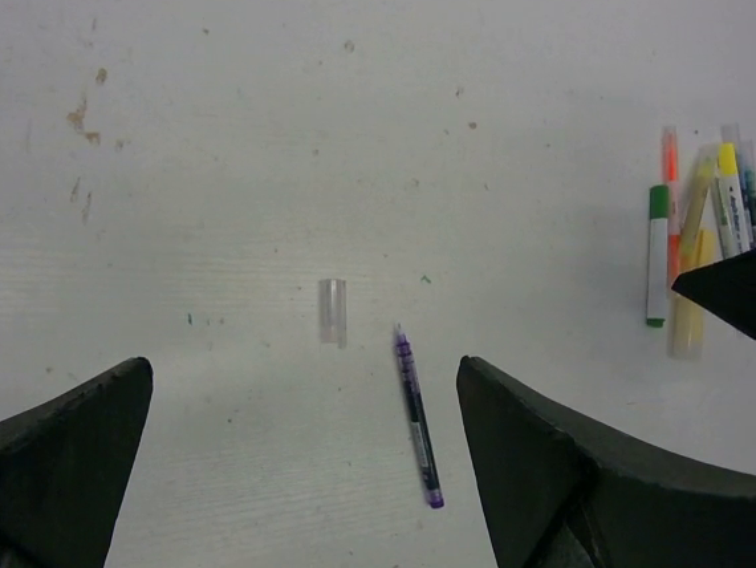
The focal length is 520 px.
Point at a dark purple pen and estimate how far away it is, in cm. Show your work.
Location: (421, 439)
Edges: (397, 325), (436, 507)
Apparent size = √((436 - 397)² + (507 - 325)²) = 186 px
True size ≈ 12.1 cm
Depth = focal length · true size / apparent size = 520 · 12.1 / 186 = 33.8 cm
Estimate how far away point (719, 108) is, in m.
0.490
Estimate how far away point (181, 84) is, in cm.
31.6
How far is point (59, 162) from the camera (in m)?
0.288
